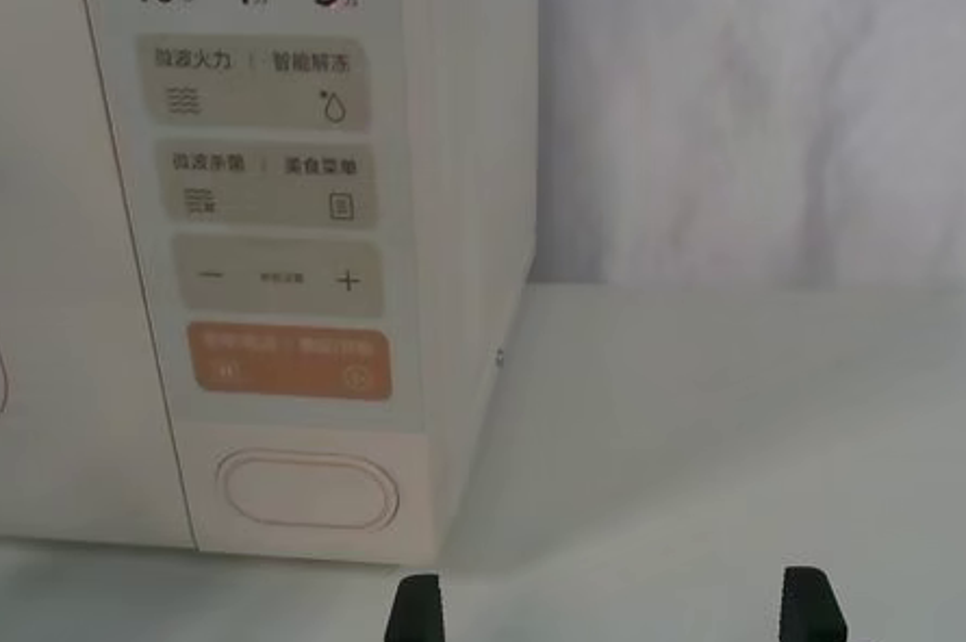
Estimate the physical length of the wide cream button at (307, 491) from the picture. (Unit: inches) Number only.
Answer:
2.2
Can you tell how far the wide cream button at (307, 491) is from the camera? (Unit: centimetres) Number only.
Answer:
26.6
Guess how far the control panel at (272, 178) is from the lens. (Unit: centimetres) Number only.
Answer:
22.3
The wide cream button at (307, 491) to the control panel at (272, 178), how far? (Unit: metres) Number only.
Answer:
0.101
